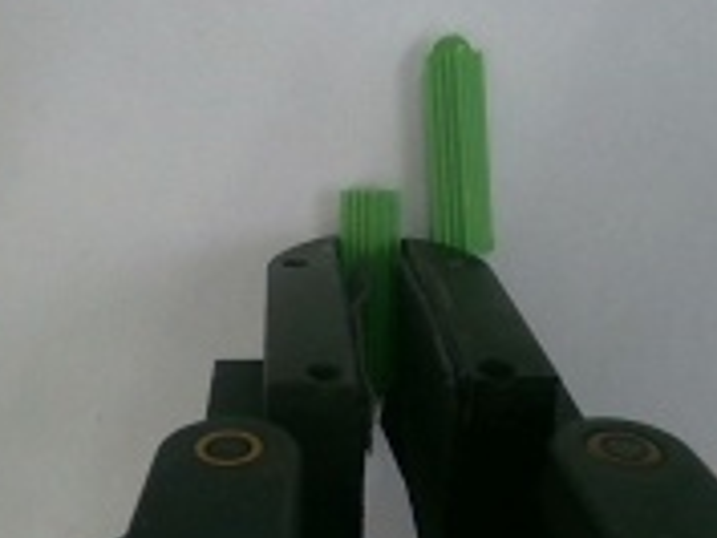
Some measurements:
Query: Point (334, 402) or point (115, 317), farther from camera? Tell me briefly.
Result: I'd go with point (115, 317).
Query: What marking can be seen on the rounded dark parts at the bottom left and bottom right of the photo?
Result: Each one has a gold-coloured ring on it.
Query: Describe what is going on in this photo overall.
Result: A dark gripper is reaching in over a plain, pale surface with one green piece between its two jaws. A second, similar green piece lies on the surface just beyond the right jaw.
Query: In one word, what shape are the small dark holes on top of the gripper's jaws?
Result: Round
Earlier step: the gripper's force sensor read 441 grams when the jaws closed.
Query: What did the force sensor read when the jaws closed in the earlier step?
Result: The force sensor read 441 grams.
